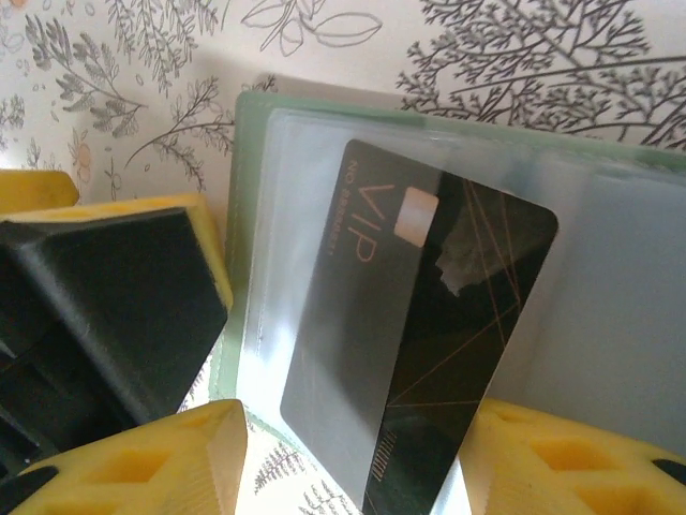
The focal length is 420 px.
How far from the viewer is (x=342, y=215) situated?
4.13 inches

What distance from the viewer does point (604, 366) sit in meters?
0.086

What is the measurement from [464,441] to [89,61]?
207 millimetres

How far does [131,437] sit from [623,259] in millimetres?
98

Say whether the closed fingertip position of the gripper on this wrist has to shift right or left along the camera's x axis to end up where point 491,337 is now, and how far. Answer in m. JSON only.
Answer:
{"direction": "right", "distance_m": 0.028}

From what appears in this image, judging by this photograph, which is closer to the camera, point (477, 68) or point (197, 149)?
point (477, 68)

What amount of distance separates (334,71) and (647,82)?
0.072m

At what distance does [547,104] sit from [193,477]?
3.74 inches

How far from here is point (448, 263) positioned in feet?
0.285

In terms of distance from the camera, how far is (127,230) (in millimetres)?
92

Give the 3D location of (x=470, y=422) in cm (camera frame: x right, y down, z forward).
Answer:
(2.5, 3.3, 8.4)

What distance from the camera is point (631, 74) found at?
0.078 m

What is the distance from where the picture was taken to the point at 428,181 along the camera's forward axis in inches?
3.52

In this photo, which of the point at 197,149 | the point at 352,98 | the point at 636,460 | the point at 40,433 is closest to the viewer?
the point at 636,460

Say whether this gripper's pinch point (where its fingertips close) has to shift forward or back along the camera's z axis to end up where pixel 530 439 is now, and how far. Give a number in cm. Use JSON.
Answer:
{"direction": "back", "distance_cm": 2.3}

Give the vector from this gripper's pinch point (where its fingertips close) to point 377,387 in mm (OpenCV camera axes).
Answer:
(7, -4, 9)

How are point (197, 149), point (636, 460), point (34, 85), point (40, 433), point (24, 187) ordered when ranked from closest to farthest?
point (636, 460), point (40, 433), point (197, 149), point (24, 187), point (34, 85)

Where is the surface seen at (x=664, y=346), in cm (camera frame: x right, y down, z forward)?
(6.1, 1.7, 8.0)

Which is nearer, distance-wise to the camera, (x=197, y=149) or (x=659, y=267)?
(x=659, y=267)

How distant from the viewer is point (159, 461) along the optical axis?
70 millimetres

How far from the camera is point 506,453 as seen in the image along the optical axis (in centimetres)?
6.7

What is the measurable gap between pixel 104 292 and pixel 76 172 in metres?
0.141

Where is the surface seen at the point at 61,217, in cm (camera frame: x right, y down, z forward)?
(-6.4, -0.9, 9.3)

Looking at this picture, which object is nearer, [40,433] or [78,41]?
[40,433]

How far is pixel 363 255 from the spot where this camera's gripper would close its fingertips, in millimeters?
37

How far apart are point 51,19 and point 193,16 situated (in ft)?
0.343

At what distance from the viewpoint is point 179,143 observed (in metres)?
0.153
